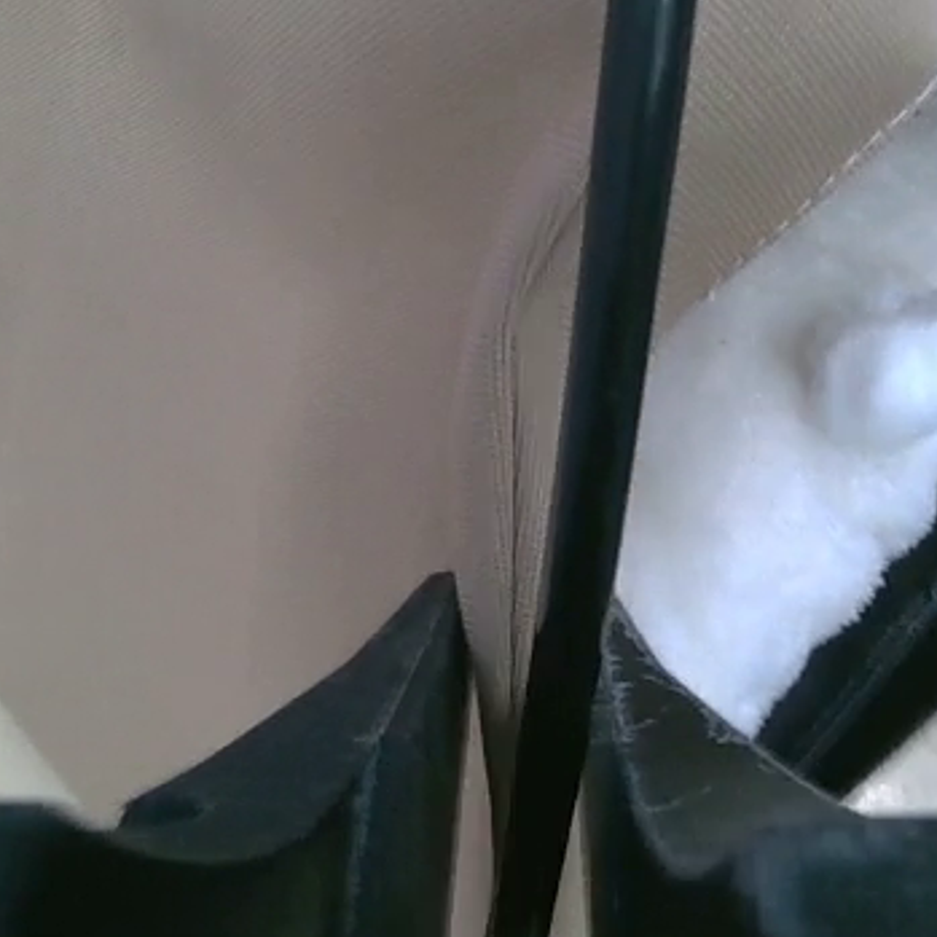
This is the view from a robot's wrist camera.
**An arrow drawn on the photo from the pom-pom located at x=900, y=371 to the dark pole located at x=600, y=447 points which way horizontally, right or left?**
left

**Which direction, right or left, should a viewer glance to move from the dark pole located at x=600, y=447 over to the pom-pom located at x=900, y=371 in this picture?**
right

